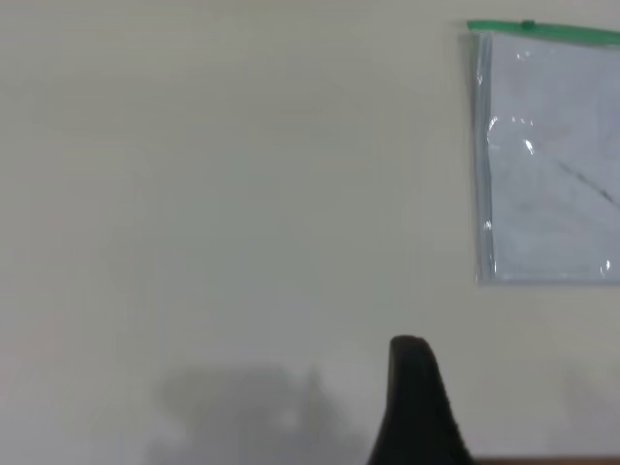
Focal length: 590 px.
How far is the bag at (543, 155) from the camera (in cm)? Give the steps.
Real size ≈ 24.5 cm
Edges: (543, 24), (543, 283)
Size in the image = 283 - 24 = 259 px
Depth = focal length · real size / size in the image = 590 · 24.5 / 259 = 55.8 cm
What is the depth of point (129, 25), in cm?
53.4
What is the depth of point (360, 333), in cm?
48.9
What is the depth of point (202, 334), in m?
0.479
